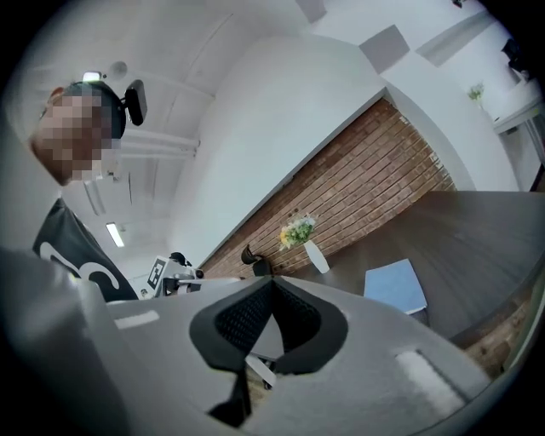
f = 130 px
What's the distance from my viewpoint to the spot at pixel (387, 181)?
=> 0.64 m
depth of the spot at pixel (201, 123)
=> 1.50 m
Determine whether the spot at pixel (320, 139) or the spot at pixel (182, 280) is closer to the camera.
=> the spot at pixel (182, 280)
